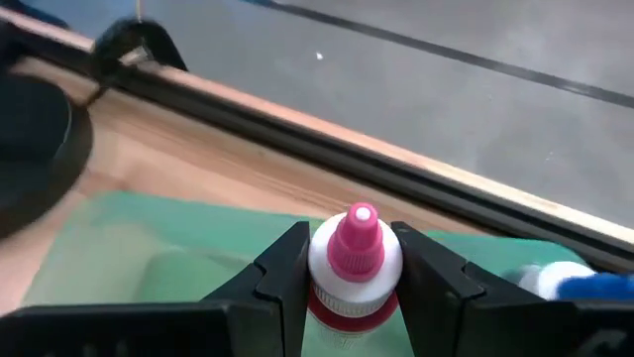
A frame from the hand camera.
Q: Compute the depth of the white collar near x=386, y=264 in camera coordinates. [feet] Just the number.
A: 0.3
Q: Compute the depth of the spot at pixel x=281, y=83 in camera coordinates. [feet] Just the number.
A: 4.7
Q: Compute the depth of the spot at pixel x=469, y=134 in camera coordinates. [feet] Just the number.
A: 4.2
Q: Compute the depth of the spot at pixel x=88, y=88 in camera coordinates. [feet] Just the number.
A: 1.0
